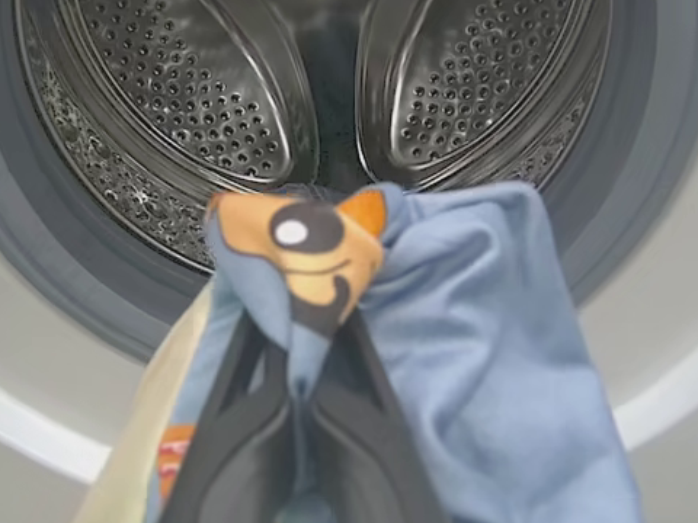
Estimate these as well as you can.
<question>How far is point <682, 318> from me, looking through this camera, in centimeters? Just the number.</question>
<answer>35.9</answer>
<question>Which one is closer to the lens, point <681, 195> or point <412, 115>, in this image?</question>
<answer>point <681, 195></answer>
<question>What depth does the camera see point <330, 115> at, in centimeters? Just the number.</question>
<answer>62.7</answer>
<question>For my depth test, please say which of point <628, 388> and point <221, 80> is the farther object.</question>
<answer>point <221, 80></answer>
<question>dist point <682, 318> to point <412, 115>, in centimeters? Just the number.</question>
<answer>33.5</answer>
